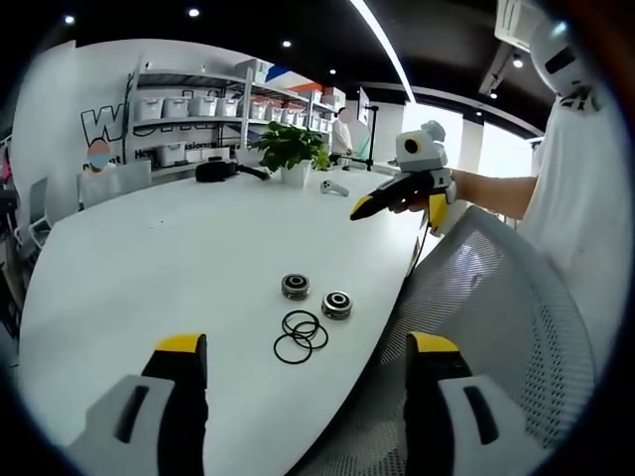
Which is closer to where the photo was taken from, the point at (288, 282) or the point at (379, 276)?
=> The point at (288, 282)
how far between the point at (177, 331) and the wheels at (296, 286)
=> Around 18 cm
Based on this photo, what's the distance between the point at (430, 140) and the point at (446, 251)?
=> Around 19 cm
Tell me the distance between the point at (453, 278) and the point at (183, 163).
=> Around 253 cm
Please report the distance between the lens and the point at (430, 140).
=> Around 24 cm
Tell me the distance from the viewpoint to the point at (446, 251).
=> Around 31 cm
